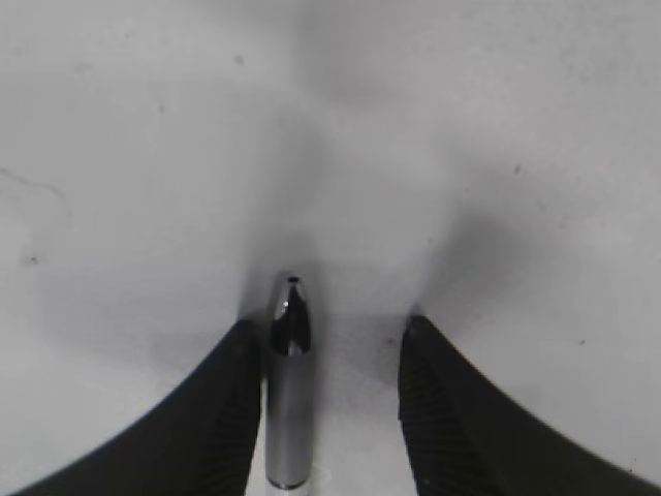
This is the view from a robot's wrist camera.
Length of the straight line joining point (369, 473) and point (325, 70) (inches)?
4 in.
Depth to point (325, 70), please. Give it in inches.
4 in.
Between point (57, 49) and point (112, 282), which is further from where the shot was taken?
Point (112, 282).
